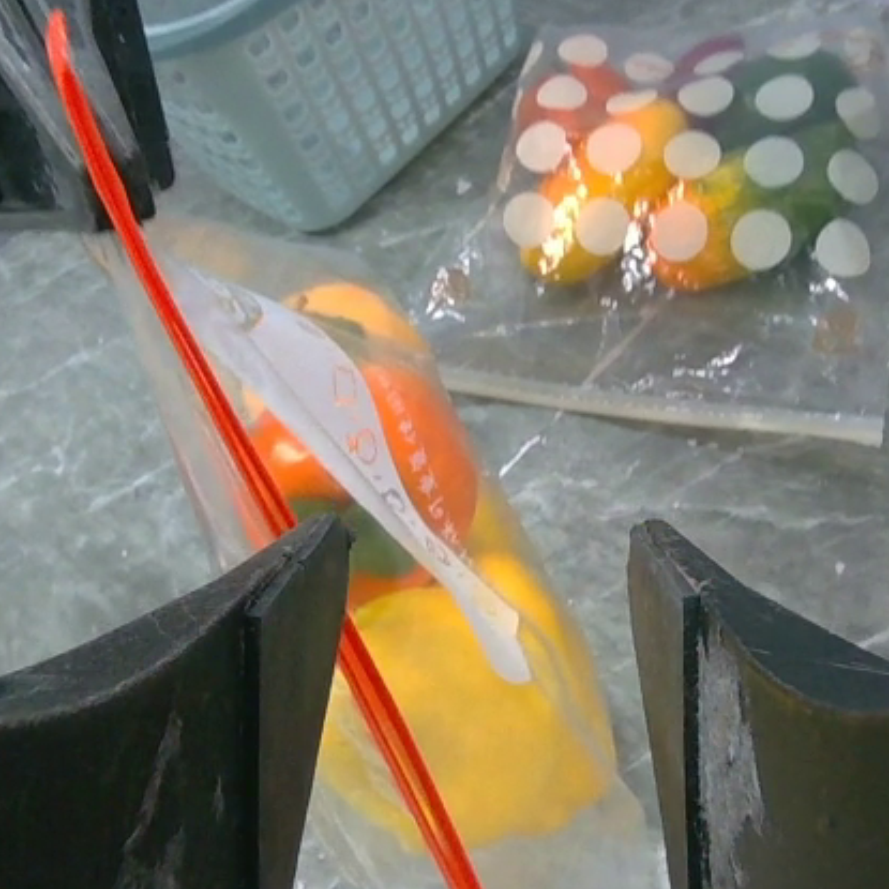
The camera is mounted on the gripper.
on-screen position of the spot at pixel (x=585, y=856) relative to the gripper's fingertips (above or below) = Below
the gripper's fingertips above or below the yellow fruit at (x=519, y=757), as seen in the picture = Above
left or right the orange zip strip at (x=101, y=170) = Left
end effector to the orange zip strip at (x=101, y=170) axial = 4.1 cm
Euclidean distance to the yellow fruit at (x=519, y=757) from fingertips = 11.8 cm
